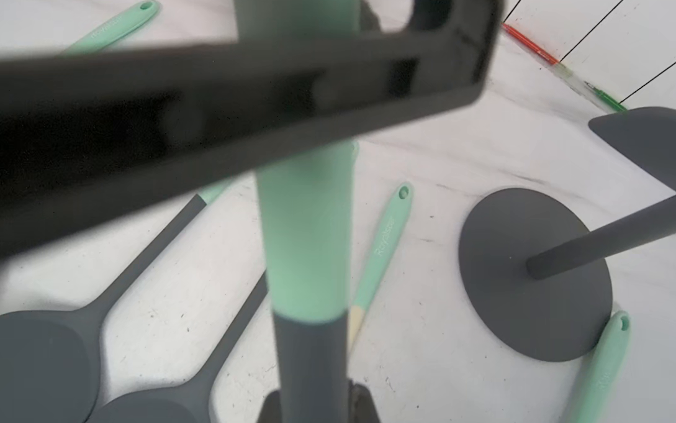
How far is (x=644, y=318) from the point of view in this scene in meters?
0.390

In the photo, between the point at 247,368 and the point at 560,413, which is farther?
the point at 560,413

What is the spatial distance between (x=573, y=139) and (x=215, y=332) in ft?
1.263

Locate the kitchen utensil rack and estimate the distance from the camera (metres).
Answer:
(500, 297), 0.363 metres

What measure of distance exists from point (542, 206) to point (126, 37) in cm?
41.5

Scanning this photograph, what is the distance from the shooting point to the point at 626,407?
0.360 meters

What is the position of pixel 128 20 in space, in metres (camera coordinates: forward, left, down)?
(0.367, 0.197, -0.168)

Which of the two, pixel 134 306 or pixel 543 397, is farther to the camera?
pixel 543 397

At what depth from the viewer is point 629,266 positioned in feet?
1.320

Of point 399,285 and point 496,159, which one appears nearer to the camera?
point 399,285

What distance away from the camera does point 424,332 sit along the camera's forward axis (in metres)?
0.342

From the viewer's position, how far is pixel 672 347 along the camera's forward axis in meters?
0.386

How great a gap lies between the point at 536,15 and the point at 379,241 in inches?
12.75

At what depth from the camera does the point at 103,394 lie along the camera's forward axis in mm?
280

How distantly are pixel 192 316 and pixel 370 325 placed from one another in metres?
0.135

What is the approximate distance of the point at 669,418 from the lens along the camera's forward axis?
0.365 m

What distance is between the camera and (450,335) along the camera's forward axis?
1.137 ft

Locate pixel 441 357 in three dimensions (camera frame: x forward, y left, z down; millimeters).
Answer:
(339, -79, 104)
